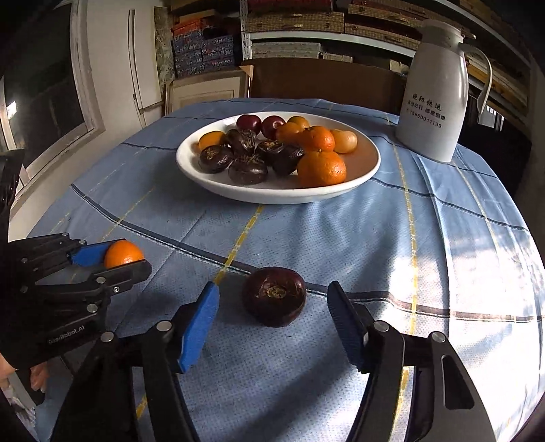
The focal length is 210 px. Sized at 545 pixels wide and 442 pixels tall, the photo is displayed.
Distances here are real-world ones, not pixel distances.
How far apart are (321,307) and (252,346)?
0.053 meters

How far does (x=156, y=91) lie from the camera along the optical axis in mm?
1056

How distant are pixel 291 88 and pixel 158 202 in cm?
109.0

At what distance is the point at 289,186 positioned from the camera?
8.40 inches

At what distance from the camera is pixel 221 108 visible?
1.631 feet

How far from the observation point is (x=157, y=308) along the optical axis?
0.134 m

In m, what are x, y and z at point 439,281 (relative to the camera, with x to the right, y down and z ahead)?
(0.146, 0.044, 0.138)

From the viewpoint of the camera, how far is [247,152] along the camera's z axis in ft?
0.782

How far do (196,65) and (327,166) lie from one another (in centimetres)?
151.3

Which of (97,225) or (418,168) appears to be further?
(418,168)

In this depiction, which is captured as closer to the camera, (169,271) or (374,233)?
(169,271)

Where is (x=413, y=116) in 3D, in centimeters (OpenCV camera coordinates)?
(26.1, -21.5, 28.4)

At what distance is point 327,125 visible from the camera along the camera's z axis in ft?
1.003

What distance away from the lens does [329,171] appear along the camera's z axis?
0.174 meters

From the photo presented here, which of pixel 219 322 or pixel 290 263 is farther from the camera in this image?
pixel 290 263

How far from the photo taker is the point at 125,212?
0.695 feet

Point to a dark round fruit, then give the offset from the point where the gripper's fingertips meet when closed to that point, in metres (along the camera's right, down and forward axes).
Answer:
[274,296], offset (-0.001, 0.003, -0.006)

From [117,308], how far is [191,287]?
0.239ft
